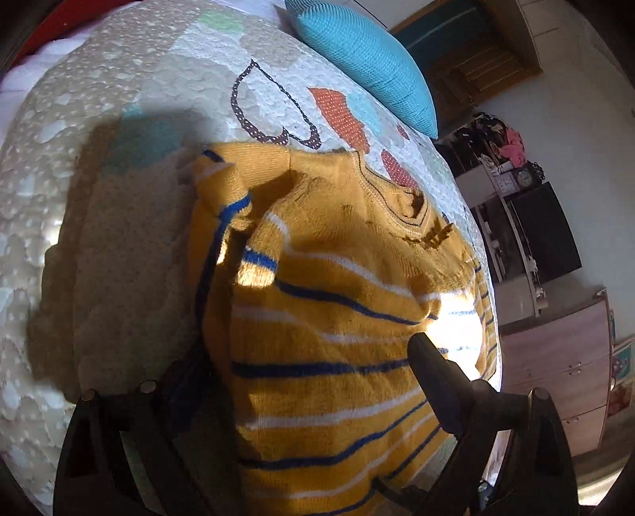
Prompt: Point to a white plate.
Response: no white plate in view

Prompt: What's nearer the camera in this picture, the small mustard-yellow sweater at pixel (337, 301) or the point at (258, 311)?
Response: the point at (258, 311)

